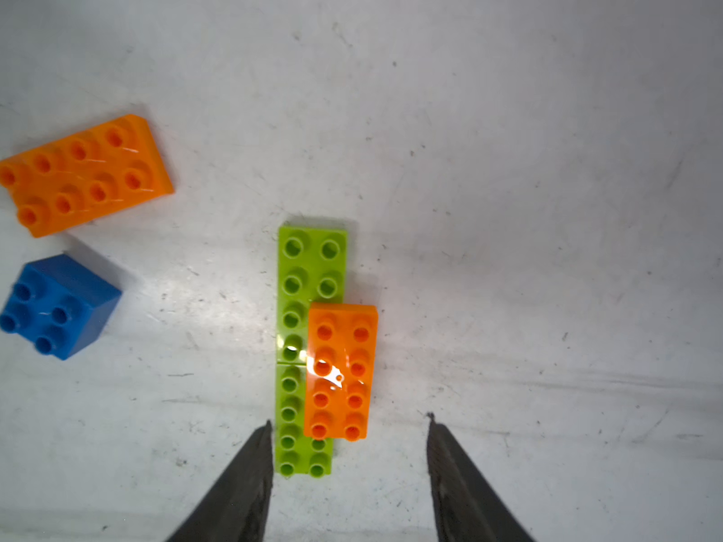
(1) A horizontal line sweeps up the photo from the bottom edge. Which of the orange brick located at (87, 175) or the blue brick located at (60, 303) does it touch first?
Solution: the blue brick
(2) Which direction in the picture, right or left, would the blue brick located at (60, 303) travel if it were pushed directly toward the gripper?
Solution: right
